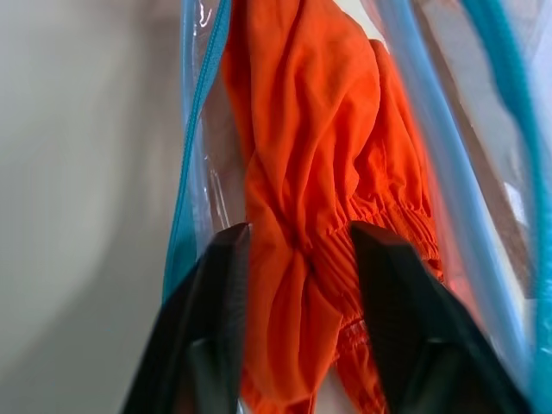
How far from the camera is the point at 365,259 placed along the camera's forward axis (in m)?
0.086

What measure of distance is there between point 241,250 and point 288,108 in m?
0.061

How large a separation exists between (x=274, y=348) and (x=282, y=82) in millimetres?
90

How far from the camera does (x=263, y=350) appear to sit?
0.318ft

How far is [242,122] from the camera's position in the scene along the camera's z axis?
4.98 inches

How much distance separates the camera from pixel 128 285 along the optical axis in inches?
4.44

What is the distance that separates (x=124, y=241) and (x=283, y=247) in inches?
2.19

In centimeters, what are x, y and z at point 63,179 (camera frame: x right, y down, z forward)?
(-7.3, -0.9, 11.7)

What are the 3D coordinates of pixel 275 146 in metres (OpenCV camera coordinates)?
(0.001, -0.021, 0.118)

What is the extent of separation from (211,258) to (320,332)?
0.154 feet

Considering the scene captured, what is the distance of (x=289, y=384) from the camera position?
0.315ft

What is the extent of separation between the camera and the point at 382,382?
0.076 metres

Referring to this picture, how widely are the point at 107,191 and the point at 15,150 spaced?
0.103 feet

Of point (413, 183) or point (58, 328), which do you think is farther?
point (413, 183)

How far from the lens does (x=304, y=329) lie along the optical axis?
10.2cm

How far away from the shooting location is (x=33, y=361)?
9.4 cm

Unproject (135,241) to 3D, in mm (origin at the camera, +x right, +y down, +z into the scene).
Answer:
(-48, 12, 119)

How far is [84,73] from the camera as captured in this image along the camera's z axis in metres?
0.136

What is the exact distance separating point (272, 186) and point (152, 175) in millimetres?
49
